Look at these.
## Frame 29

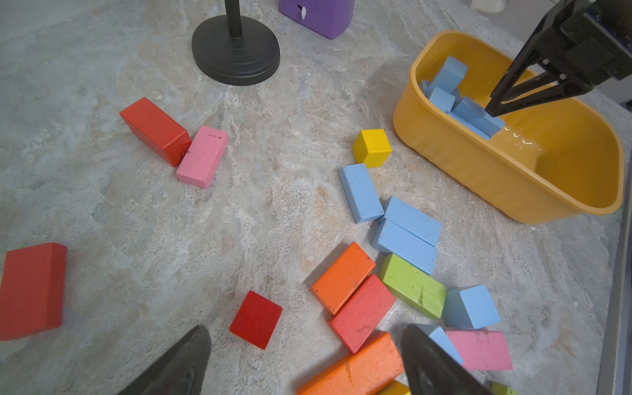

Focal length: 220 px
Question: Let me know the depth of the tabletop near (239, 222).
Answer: The depth is 8.3 in.

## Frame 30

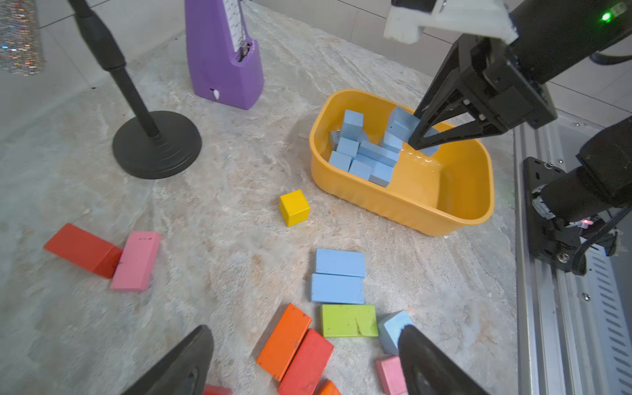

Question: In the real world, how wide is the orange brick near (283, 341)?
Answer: Approximately 1.1 in.

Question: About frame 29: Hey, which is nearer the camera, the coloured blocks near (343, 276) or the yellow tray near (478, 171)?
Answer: It looks like the coloured blocks is nearer.

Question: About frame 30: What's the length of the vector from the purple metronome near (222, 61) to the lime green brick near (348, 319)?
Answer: Around 13.9 in, point to point.

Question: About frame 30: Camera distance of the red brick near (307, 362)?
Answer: Approximately 8.2 in.

